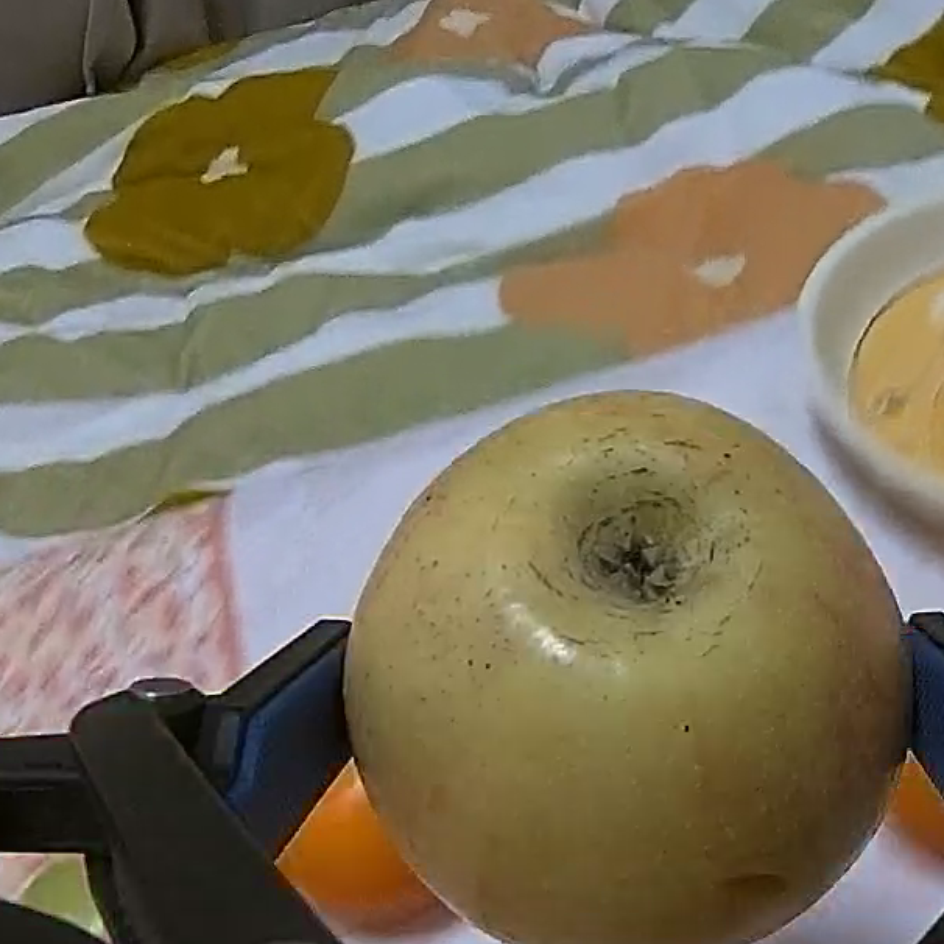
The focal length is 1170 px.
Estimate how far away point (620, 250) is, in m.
0.836
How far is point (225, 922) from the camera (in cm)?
6.6
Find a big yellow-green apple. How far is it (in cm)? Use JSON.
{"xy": [626, 672], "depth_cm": 11.1}
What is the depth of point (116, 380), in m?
0.799
